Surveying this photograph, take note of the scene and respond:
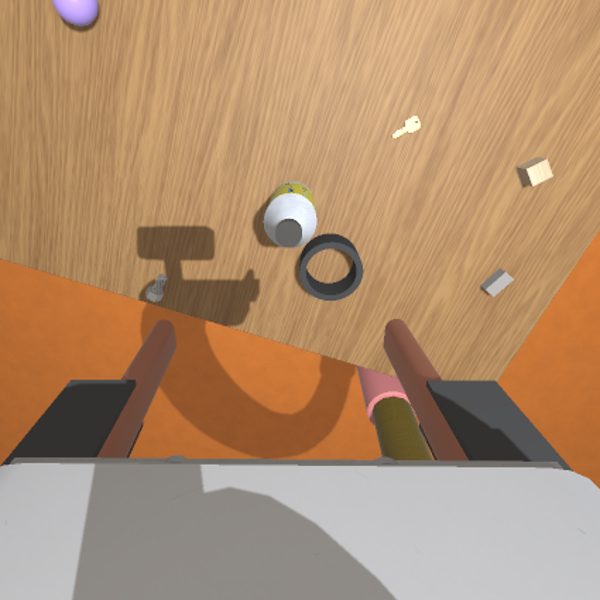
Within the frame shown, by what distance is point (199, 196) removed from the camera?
564mm

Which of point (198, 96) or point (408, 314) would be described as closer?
point (198, 96)

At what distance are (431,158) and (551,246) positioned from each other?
0.235 metres

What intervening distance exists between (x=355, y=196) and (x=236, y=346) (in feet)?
3.224

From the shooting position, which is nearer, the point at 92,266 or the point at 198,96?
the point at 198,96

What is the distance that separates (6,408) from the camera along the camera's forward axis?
5.194 ft

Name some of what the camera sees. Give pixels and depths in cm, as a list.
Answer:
- key (408, 126): 52.0 cm
- bottle (290, 213): 42.3 cm
- block (535, 171): 52.6 cm
- bolt (157, 290): 61.3 cm

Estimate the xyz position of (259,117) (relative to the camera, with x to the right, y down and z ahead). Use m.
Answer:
(-0.060, -0.263, 0.516)

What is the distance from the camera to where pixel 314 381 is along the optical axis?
1.496 metres

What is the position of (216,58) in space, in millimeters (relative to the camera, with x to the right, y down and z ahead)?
(-115, -333, 482)

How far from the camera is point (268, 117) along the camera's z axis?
0.516m

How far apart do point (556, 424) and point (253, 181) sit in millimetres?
1602

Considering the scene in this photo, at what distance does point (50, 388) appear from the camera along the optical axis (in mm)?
1532

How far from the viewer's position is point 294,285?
630 millimetres

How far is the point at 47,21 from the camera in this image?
459 mm

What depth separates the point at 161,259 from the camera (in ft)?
2.000

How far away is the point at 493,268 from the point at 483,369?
19.1 centimetres

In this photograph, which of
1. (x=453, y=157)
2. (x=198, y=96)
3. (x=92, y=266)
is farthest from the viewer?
(x=92, y=266)
